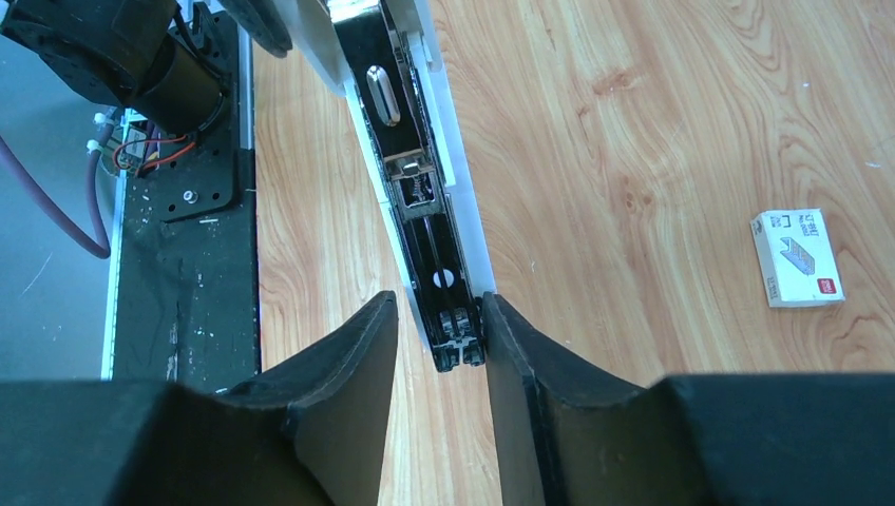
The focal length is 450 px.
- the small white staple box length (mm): 55
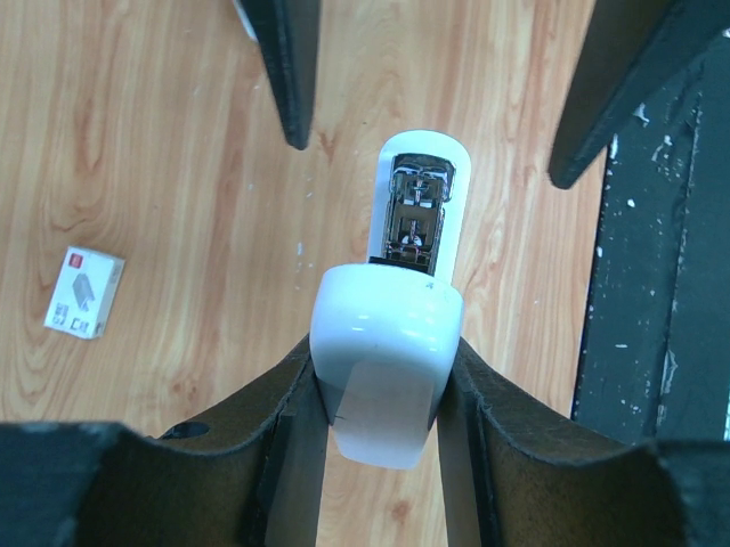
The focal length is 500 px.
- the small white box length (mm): 55
